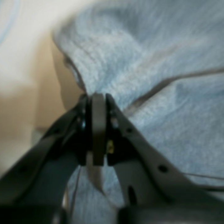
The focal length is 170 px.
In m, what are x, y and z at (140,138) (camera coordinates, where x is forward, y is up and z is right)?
(0.081, -0.012, 0.013)

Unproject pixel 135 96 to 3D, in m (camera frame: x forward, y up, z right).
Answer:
(0.174, 0.015, 0.023)

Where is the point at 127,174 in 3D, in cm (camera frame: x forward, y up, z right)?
(8.3, -3.0, 0.7)

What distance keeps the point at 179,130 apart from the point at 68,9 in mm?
181

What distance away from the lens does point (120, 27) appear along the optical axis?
167 millimetres

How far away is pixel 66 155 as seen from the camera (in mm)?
82

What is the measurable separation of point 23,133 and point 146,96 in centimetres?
15.8

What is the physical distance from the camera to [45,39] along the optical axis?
7.63 inches

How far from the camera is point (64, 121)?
9.1 cm

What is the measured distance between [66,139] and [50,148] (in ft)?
0.033

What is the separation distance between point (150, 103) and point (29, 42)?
6.25 inches

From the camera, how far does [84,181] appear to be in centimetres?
19.9

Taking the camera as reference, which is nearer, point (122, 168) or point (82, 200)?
point (122, 168)

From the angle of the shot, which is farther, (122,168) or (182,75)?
(182,75)

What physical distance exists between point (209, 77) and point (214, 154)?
8.0cm

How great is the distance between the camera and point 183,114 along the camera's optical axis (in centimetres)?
18.3

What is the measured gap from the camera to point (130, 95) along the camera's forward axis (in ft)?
0.560

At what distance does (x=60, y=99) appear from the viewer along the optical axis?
0.651 feet

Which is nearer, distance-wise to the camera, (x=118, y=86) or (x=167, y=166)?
(x=167, y=166)

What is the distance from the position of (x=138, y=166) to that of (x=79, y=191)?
16.0 cm

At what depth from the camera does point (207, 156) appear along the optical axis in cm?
18.6
